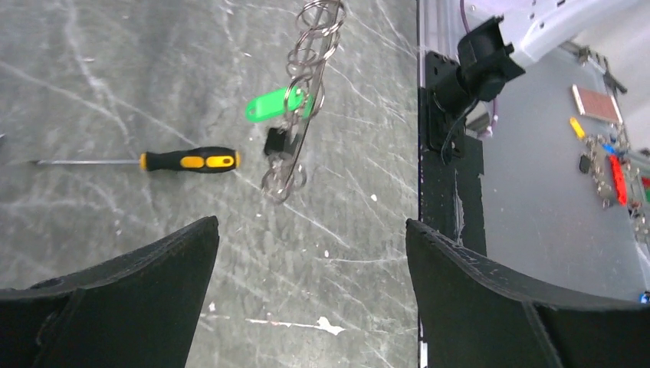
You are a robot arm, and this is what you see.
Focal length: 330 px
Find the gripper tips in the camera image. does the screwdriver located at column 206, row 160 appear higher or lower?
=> In the camera image, the screwdriver located at column 206, row 160 appears higher than the gripper tips.
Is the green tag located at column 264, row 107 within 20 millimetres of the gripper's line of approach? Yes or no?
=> no
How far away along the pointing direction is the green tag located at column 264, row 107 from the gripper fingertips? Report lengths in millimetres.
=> Measured along the approach axis, the fingertips are short of the green tag located at column 264, row 107 by 124 millimetres.
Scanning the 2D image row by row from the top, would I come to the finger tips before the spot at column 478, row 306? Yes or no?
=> Yes.
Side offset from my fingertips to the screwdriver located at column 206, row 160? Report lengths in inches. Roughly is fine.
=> Laterally, the screwdriver located at column 206, row 160 lies away from the gripper tips by 5 inches to the left.
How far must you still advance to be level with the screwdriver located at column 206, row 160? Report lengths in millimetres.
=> In the gripper's forward direction, the gap from the tips to the screwdriver located at column 206, row 160 measures 169 millimetres.
